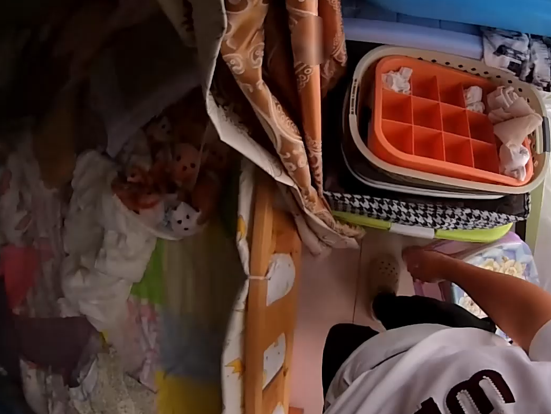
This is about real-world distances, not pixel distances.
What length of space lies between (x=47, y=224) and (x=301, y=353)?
1.006 m

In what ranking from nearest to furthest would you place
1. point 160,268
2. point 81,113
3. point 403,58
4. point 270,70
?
point 270,70, point 403,58, point 160,268, point 81,113

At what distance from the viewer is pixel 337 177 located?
720mm

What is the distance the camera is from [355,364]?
41.0cm

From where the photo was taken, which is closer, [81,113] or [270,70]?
[270,70]

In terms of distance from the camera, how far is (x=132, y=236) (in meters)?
0.803

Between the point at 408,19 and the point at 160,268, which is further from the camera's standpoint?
the point at 160,268

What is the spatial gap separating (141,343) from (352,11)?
96.9 centimetres

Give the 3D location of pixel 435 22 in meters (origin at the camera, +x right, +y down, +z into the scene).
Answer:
(0.270, -0.337, 0.460)

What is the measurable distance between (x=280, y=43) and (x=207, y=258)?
61.0 centimetres

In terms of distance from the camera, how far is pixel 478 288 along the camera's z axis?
0.393 meters

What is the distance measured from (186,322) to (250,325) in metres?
0.327

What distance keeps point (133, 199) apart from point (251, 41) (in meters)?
0.611

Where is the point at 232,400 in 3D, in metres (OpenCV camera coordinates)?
(-0.094, 0.371, 0.550)

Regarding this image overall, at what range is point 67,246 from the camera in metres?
0.884

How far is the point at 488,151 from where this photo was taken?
0.470m

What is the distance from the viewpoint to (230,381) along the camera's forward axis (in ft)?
1.829

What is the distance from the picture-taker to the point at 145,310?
844 millimetres

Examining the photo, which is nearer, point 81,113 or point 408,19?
point 408,19

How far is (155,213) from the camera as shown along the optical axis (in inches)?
29.75

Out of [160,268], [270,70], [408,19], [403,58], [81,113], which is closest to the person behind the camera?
[270,70]

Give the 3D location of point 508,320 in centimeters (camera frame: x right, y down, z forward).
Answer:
(27.7, 13.4, 29.8)

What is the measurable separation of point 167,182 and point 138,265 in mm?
239
